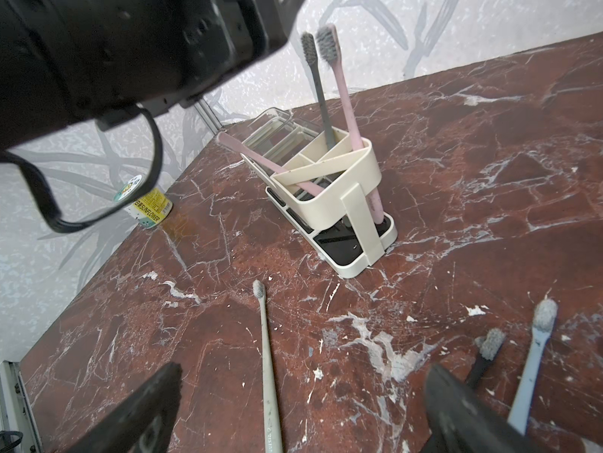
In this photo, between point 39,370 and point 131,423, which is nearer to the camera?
point 131,423

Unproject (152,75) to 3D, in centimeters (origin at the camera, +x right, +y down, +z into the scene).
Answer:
(-7.0, -6.6, 11.9)

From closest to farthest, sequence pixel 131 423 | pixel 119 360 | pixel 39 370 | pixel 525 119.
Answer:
pixel 131 423, pixel 525 119, pixel 119 360, pixel 39 370

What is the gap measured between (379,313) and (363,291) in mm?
27

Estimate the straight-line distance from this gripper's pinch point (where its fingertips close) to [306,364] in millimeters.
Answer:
164

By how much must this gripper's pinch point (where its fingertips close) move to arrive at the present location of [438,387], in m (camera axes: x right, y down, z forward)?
(0.045, -0.002, -0.011)

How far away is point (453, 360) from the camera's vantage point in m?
0.196

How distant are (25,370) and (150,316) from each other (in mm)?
297

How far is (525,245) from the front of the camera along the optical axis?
0.222 metres

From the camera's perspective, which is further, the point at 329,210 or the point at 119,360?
the point at 119,360

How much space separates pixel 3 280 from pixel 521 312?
0.833 metres

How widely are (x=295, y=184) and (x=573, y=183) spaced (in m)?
0.258

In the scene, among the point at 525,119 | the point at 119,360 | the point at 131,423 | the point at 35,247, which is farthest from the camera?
the point at 35,247

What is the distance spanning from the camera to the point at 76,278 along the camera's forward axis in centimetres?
59.7

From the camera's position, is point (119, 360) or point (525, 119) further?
point (119, 360)

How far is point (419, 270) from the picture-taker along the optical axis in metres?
0.250

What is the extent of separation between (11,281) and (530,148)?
897 millimetres

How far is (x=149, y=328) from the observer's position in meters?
0.374

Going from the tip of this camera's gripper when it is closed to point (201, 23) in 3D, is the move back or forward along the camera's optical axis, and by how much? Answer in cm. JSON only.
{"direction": "forward", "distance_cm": 2.2}

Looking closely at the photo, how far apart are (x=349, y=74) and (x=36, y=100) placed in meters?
0.554

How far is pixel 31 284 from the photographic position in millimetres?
539

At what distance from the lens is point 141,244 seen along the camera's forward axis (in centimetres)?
55.4

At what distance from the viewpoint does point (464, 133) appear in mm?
333

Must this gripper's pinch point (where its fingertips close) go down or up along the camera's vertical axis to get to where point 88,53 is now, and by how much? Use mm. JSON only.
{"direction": "up", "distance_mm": 113}

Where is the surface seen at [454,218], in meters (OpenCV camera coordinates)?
(0.160, -0.007, 0.268)

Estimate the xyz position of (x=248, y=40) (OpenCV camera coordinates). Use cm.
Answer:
(-2.6, -8.2, 12.2)

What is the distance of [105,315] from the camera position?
0.449m
